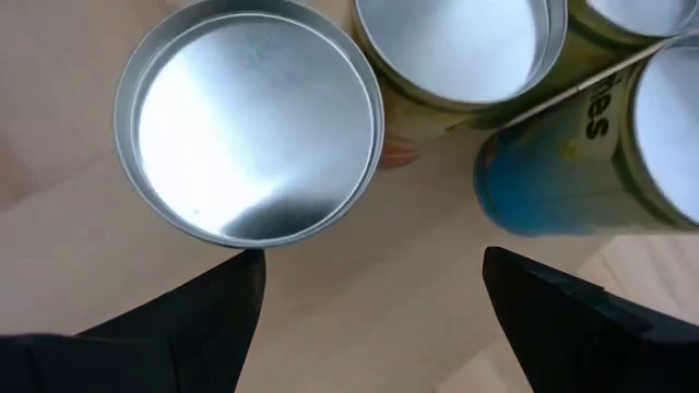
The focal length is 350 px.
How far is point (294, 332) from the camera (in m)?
0.178
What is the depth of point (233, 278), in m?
0.081
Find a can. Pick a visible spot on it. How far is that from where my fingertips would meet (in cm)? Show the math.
Where the fingertips would meet: at (381, 259), depth: about 10.9 cm
Can: at (248, 108), depth: about 9.4 cm
Ahead = object depth - fingertip depth = 9.4 - 10.9 = -1.5 cm
Right of the fingertips: about -3.7 cm
Down from the fingertips: about -4.3 cm
Distance = sqrt(ahead^2 + right^2 + down^2) = sqrt((-1.5)^2 + (-3.7)^2 + (-4.3)^2) = 5.9 cm
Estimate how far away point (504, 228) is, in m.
0.203
